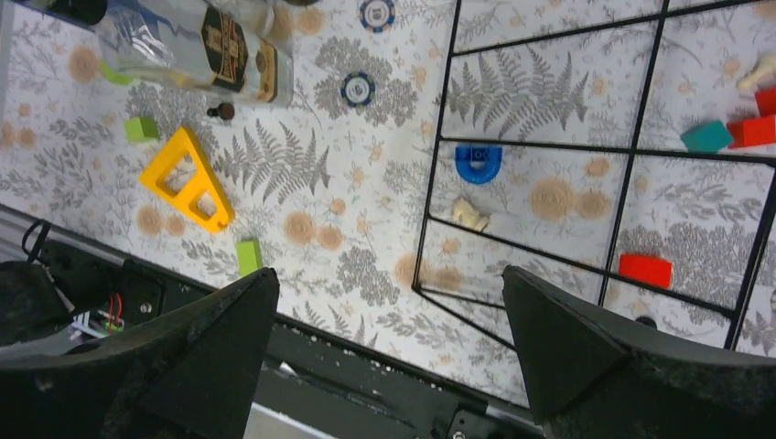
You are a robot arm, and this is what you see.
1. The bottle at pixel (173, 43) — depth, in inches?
11.0 inches
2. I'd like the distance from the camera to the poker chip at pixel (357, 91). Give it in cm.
44.4 centimetres
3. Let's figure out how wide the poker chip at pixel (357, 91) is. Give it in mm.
39 millimetres
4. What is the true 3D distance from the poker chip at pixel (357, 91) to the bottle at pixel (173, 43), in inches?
8.0 inches
